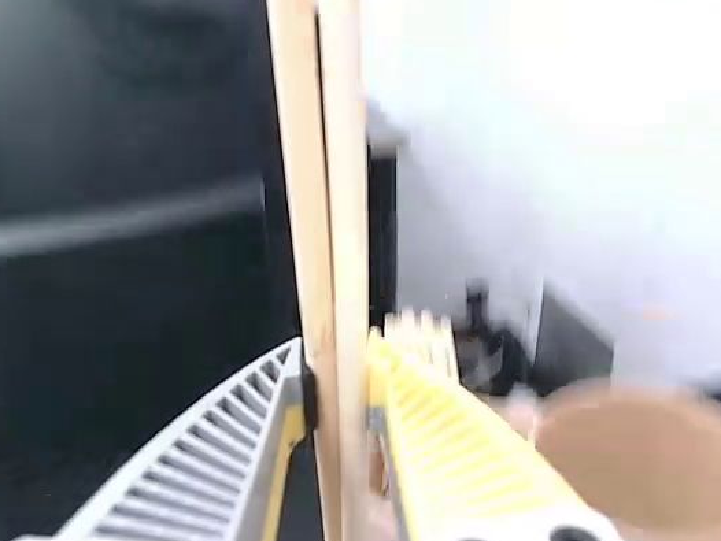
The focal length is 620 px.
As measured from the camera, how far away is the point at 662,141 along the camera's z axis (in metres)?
0.923

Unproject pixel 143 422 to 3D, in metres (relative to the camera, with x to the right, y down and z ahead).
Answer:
(-0.180, 0.126, 0.524)

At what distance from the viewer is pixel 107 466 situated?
482 mm

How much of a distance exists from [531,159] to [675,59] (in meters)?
0.385

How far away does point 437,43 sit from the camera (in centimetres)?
142.4

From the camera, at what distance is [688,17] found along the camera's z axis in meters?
0.820

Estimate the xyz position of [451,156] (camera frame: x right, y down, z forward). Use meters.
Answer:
(0.219, -0.273, 1.485)

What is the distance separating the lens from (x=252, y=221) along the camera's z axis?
50.3 cm

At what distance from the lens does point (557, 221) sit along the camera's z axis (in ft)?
3.973

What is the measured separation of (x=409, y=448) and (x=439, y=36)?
1442mm

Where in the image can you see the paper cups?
(654, 467)

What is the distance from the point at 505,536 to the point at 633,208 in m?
1.041

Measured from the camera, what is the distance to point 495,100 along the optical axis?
4.167ft

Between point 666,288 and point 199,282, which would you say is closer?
point 199,282

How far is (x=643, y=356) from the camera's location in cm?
108.6

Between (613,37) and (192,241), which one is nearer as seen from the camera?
(192,241)

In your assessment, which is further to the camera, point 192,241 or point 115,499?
point 192,241

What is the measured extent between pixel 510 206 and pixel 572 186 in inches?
8.31
